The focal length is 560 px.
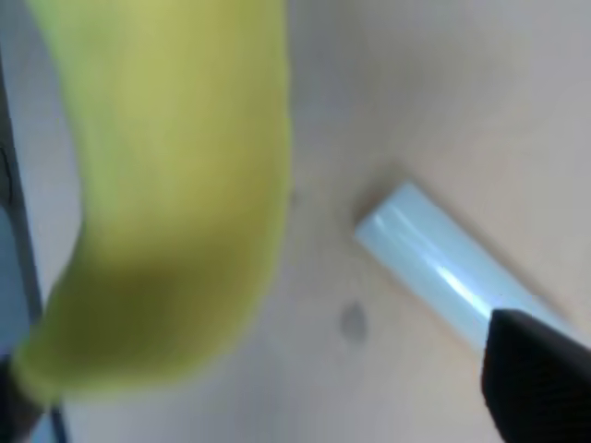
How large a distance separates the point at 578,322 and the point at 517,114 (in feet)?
0.461

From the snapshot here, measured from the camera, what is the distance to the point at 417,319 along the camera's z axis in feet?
1.184

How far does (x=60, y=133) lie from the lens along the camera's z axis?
1.155 ft

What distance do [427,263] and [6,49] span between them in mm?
292

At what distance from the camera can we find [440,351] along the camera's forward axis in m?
0.360

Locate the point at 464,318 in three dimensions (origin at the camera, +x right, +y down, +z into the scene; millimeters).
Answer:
(101, 53, 352)

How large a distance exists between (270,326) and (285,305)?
0.016m

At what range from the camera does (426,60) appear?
0.378 m

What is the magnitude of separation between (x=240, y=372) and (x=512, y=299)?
17.4 centimetres

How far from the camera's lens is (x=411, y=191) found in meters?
0.355

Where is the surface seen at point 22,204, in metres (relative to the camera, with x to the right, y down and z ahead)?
(-0.169, -0.018, 0.346)

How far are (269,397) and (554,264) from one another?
202mm

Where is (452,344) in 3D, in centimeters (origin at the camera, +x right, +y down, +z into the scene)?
(9.6, 7.1, 36.1)

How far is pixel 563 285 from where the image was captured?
1.210ft

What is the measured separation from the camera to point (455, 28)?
0.383 m

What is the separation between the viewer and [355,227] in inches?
14.30

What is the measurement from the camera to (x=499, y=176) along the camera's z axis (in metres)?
0.374

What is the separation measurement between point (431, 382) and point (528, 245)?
10.8 cm
